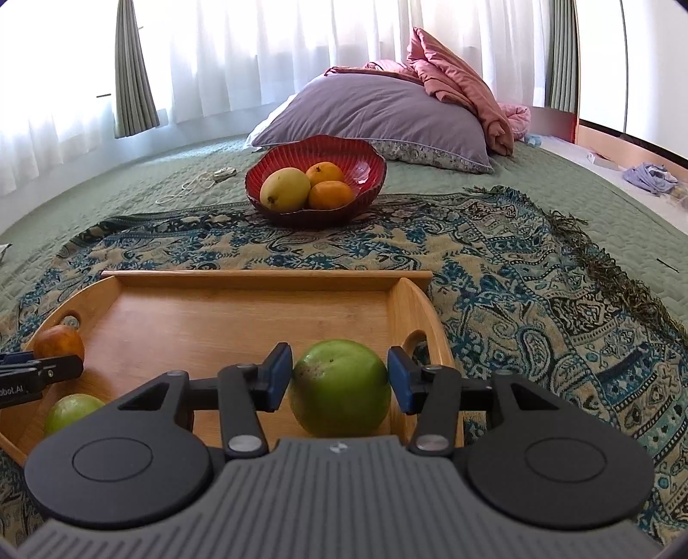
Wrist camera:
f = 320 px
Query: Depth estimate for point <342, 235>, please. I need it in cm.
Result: Roughly 41.7 centimetres.
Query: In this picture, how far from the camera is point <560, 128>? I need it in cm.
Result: About 127.3 centimetres.
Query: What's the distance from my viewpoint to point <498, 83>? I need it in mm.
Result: Estimated at 1221 millimetres.
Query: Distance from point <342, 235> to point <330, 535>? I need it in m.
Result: Roughly 0.392 metres in a straight line.
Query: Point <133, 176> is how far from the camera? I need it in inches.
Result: Estimated at 39.3 inches.
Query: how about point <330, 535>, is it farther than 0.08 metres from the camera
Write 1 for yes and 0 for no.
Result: 0
